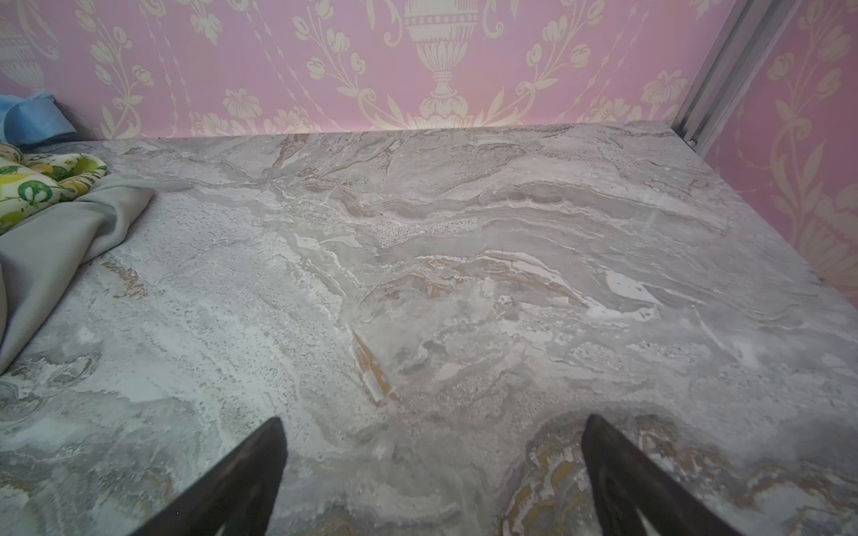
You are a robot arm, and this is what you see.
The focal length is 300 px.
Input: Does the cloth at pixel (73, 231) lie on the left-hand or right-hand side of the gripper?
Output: Left.
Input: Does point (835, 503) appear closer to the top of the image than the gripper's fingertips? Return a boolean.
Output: False.
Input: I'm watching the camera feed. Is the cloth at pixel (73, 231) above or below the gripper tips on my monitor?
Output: Above.
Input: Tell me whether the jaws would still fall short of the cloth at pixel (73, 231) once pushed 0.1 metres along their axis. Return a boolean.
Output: True
